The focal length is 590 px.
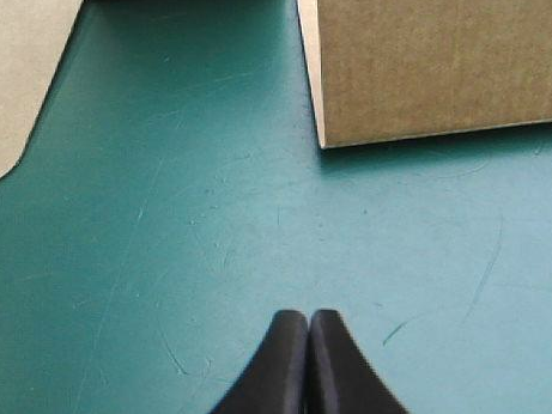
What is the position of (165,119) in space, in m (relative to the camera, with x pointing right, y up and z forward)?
(-0.048, 0.039, 0.261)

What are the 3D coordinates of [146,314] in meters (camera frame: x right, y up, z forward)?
(-0.049, -0.040, 0.226)

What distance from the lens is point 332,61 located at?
0.707 feet

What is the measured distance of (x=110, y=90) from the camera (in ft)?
0.881

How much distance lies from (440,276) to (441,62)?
8.2cm

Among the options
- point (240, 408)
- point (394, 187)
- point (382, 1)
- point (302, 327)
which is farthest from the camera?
point (394, 187)

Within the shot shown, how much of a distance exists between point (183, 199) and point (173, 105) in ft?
0.152

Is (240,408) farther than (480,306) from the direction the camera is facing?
No

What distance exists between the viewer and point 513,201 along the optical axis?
237 millimetres

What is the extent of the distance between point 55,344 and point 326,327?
0.148m

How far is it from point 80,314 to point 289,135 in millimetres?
110

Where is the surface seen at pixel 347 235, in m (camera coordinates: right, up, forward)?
(0.029, -0.011, 0.235)

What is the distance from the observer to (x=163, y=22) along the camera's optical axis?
11.16 inches

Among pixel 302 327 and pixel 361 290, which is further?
pixel 361 290

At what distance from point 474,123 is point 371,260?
0.239ft

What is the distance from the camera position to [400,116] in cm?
23.7

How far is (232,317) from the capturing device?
0.224 meters

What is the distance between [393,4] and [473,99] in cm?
5.7

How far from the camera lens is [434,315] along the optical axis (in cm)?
22.0

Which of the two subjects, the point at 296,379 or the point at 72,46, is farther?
the point at 72,46

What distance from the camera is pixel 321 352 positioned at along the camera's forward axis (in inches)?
3.90

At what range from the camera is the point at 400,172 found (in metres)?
0.245

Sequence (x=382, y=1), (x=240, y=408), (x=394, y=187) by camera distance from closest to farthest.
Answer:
(x=240, y=408) < (x=382, y=1) < (x=394, y=187)
